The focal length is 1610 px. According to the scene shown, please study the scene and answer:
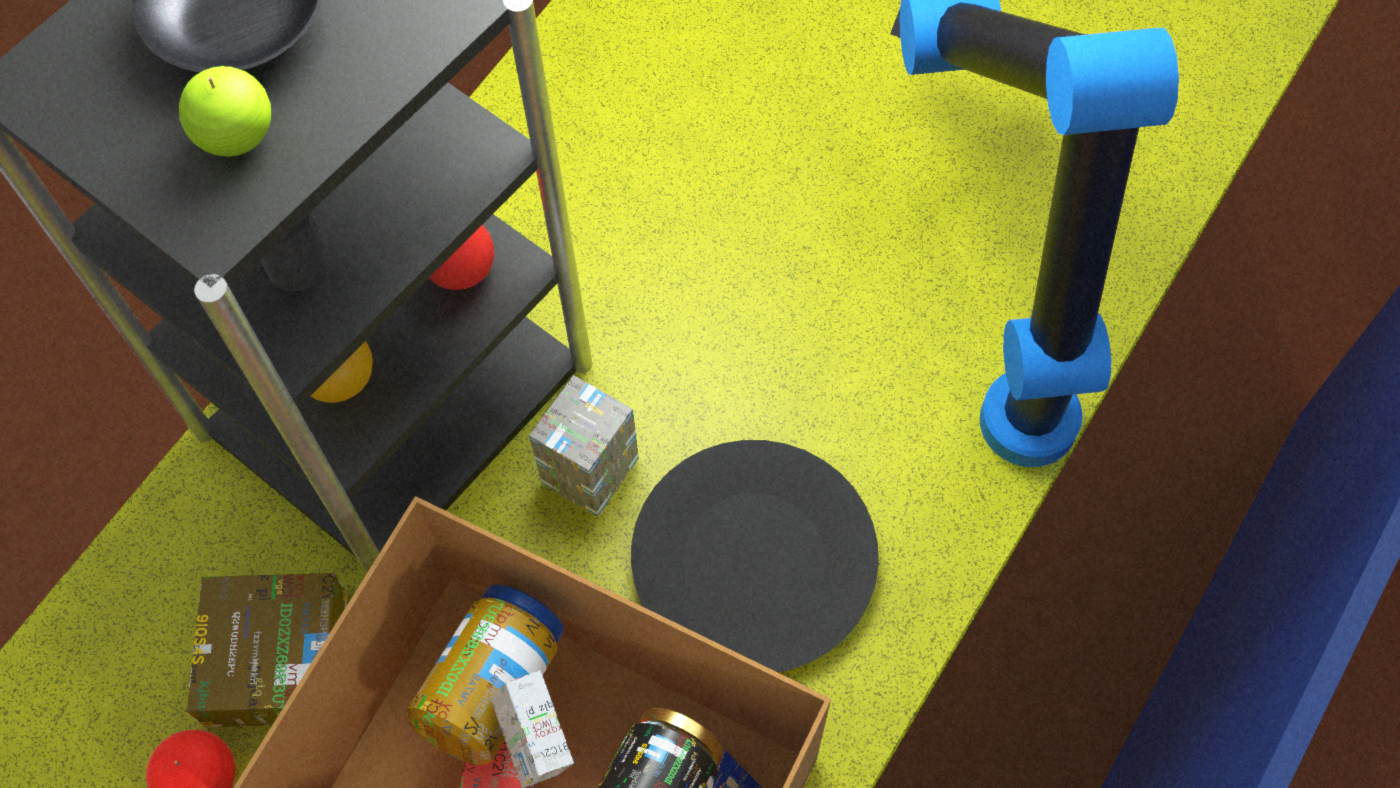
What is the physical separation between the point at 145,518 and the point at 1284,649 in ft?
3.681

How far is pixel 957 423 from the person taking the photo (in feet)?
5.470

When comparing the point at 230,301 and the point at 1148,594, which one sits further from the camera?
the point at 1148,594

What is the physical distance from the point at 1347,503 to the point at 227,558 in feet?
3.705

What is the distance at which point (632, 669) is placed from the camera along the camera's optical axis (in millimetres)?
1552

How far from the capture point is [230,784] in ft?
4.857

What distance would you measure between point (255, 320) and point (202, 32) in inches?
9.26

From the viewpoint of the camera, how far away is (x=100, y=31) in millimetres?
1157

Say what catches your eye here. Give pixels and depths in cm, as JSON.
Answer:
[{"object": "plate", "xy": [757, 551], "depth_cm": 160.6}, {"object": "box", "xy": [531, 729], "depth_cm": 129.8}]

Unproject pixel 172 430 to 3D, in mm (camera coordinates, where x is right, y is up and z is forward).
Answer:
(-887, -61, 2703)

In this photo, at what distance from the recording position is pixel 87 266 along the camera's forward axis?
4.413ft

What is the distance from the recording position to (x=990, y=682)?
2500 mm

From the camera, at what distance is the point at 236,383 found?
146.5 centimetres

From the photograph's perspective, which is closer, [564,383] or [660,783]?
[660,783]

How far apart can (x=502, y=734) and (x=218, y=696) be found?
0.972ft

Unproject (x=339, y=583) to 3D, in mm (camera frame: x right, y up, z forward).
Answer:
(-350, -184, 1560)

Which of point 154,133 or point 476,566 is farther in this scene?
point 476,566

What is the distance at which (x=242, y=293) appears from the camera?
128.4cm
